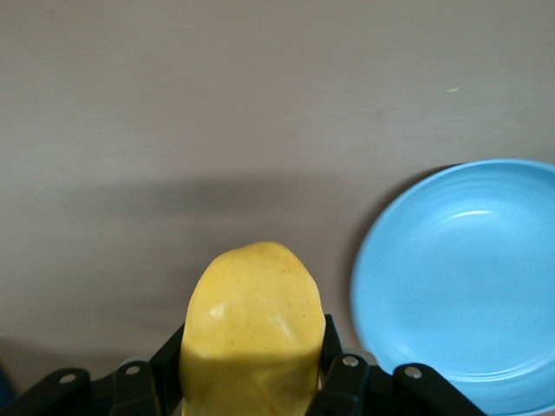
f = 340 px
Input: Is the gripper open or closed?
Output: The gripper is closed on an object.
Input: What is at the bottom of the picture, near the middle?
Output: a smooth, rounded yellow object, like a potato
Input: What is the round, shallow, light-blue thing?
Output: a plate
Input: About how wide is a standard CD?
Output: 12 cm
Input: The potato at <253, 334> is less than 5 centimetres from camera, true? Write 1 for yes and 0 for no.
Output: 0
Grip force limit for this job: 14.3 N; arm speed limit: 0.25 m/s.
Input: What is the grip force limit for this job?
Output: 14.3 N
